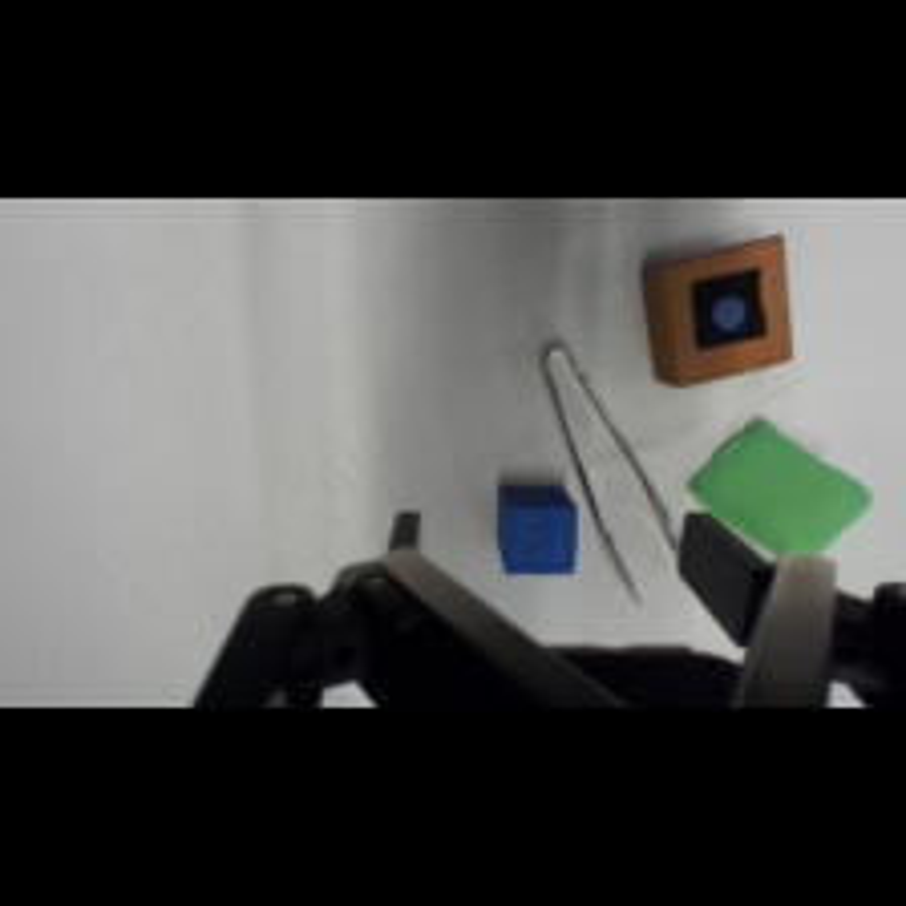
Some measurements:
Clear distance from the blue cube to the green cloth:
113mm
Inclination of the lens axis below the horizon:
77°
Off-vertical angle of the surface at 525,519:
89°
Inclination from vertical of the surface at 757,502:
61°
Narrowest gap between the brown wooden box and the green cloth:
56mm
